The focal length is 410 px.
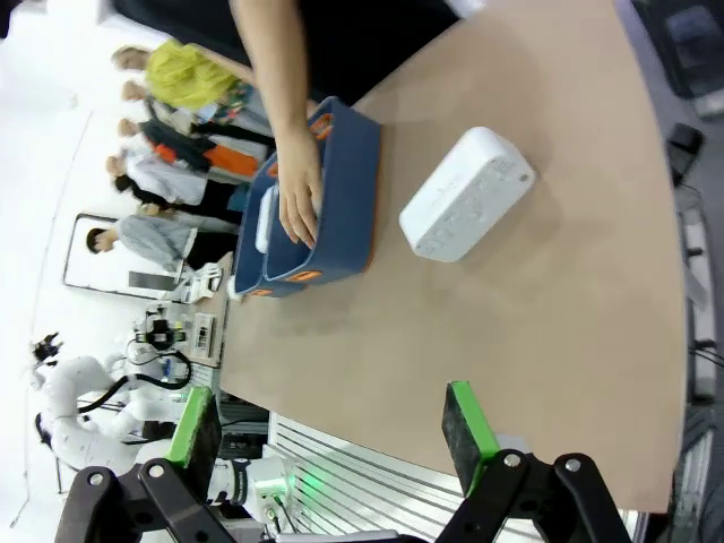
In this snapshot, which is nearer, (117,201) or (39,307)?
(39,307)

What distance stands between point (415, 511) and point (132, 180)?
339.8 centimetres

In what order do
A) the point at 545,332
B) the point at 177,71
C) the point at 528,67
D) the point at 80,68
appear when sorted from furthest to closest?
1. the point at 80,68
2. the point at 177,71
3. the point at 528,67
4. the point at 545,332

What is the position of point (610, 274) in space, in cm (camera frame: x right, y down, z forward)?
(19.6, -0.4, 28.3)

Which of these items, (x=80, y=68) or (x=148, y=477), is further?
(x=80, y=68)

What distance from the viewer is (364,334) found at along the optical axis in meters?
0.563

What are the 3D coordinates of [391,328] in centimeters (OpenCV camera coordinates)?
(3.7, 6.2, 51.5)

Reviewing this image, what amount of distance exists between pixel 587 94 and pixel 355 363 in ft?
1.464

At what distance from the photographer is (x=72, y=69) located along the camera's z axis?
12.990 feet

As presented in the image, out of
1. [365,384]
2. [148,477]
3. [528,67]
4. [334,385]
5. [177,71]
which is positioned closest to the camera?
[148,477]

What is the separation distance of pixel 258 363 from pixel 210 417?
0.820 m

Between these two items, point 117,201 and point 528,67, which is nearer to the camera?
point 528,67

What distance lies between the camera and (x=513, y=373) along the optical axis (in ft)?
1.143

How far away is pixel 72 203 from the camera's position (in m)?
4.562

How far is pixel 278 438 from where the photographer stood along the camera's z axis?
1112 mm

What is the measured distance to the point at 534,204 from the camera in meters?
0.361

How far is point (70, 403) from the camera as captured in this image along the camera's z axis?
83.1 centimetres

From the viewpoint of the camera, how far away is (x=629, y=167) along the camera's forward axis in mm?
278

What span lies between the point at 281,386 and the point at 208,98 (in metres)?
1.861

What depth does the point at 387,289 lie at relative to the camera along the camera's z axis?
53.8cm

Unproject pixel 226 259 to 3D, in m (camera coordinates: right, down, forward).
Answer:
(-0.744, -0.109, 2.160)

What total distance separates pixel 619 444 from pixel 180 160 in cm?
347.6

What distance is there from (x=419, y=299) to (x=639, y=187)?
0.916 ft
